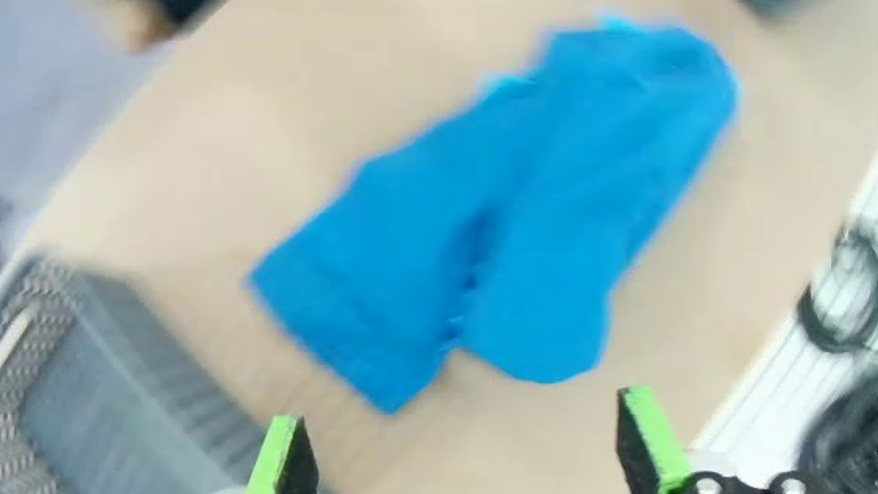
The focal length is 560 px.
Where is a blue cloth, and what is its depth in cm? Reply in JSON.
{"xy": [484, 239], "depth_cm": 40.2}
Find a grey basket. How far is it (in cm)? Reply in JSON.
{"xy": [106, 434], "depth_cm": 40.6}
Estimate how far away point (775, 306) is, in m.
0.472
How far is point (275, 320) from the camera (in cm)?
43.3
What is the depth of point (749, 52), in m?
0.492
